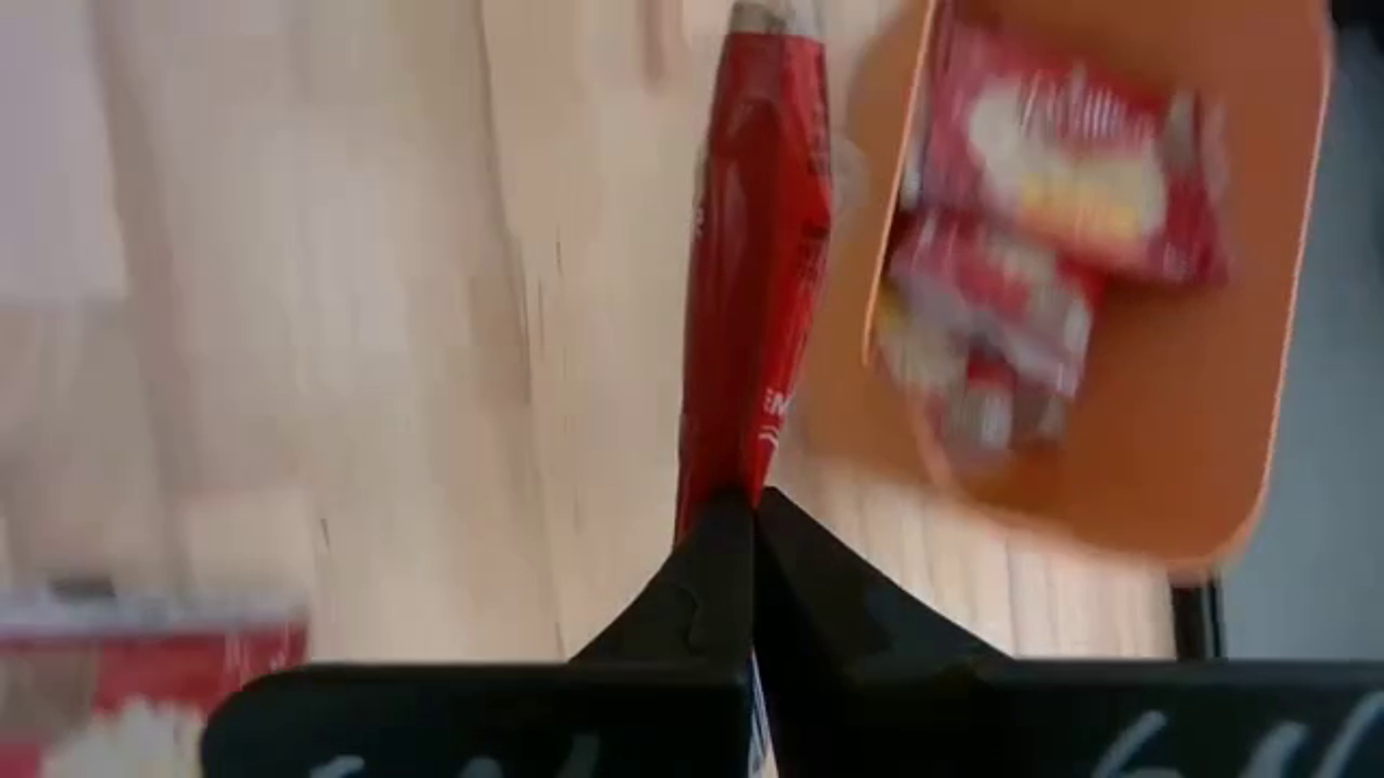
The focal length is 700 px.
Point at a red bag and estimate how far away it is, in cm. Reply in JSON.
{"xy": [762, 225], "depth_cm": 9.7}
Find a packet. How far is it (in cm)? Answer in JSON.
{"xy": [1073, 152], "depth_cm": 32.4}
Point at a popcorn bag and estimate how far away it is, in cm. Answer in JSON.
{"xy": [122, 668], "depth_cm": 22.4}
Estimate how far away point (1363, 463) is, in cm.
54.2
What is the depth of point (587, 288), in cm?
30.9
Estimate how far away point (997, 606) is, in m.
0.403
